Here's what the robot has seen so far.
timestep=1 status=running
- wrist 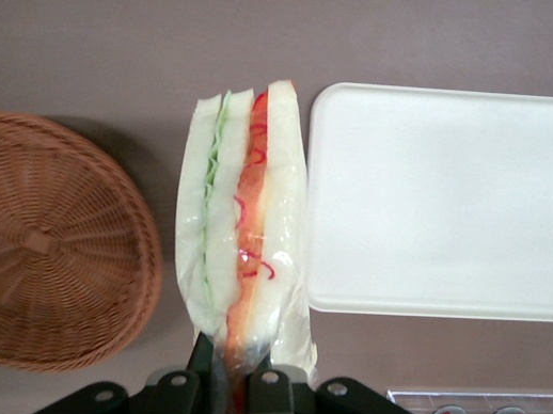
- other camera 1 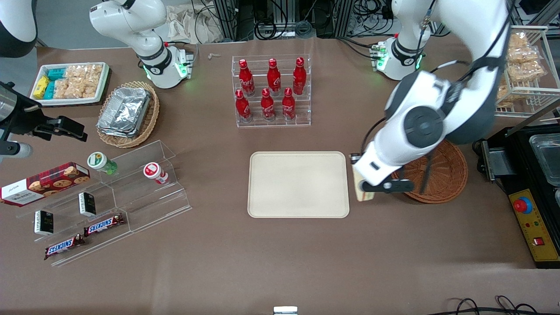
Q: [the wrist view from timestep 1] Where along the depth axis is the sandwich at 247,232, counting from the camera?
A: 0.141 m.
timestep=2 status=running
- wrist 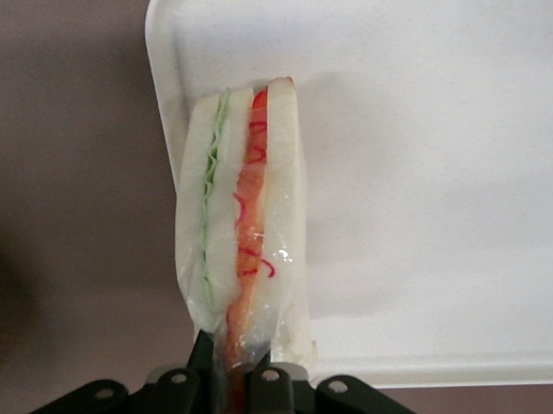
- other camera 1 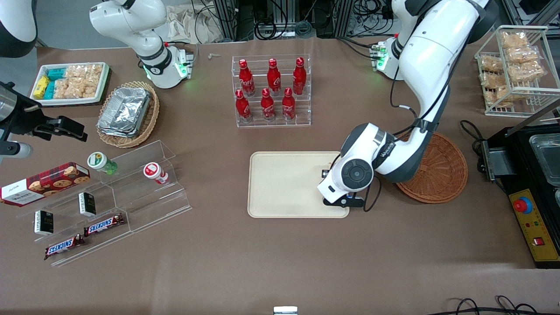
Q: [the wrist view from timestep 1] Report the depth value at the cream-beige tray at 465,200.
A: 0.468 m.
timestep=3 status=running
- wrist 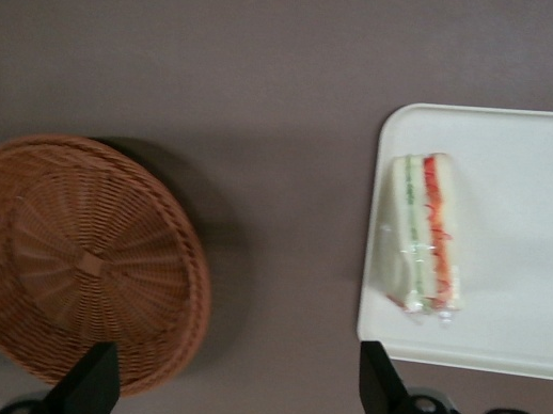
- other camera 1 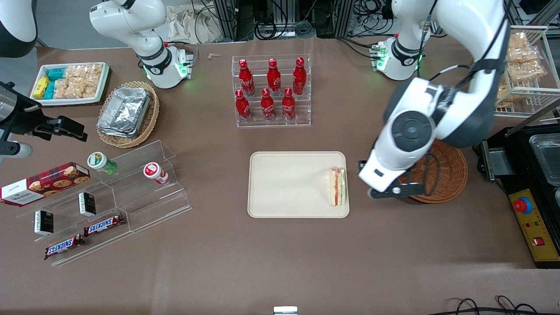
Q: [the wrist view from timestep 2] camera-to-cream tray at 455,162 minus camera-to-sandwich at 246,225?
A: 0.085 m.
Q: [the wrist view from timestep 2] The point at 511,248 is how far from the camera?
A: 0.248 m.
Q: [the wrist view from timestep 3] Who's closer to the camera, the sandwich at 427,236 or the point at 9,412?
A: The point at 9,412.
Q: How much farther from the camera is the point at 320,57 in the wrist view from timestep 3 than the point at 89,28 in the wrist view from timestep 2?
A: 0.177 m.
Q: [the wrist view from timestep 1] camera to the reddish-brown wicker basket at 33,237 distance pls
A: 0.473 m.
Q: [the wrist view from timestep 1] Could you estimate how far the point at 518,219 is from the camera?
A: 0.473 m.
